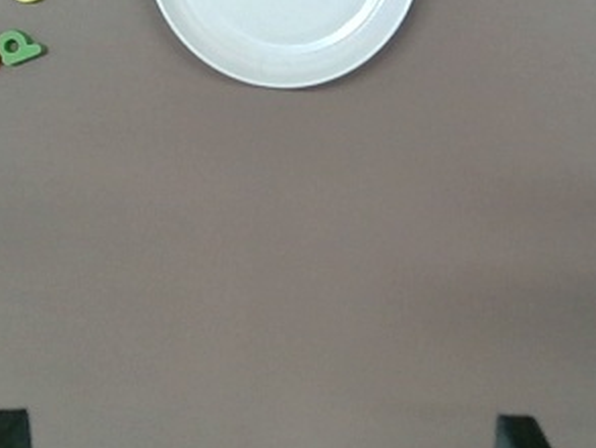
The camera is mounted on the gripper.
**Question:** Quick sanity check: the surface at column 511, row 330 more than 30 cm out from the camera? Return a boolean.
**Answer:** True

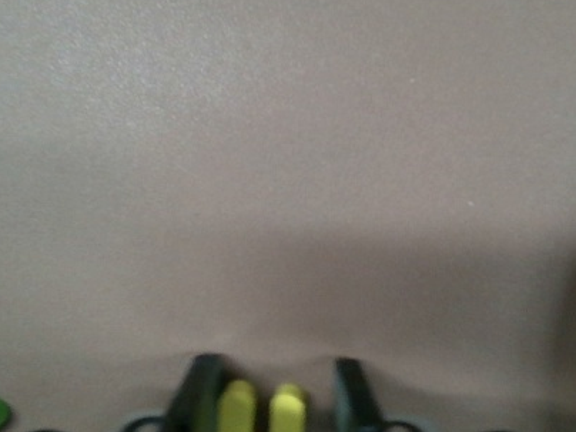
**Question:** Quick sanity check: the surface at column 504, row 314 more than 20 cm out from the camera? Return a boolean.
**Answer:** False

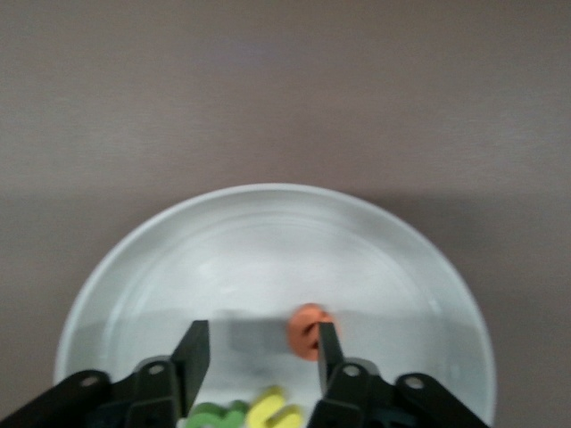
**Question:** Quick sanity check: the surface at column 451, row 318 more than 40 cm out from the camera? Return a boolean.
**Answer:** False

